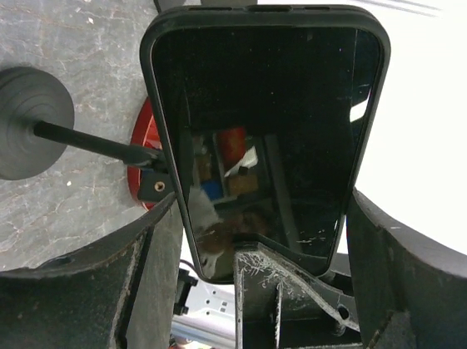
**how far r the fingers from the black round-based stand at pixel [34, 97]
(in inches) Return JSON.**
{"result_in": 11.3}

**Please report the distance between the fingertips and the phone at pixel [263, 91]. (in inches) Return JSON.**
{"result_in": 2.3}

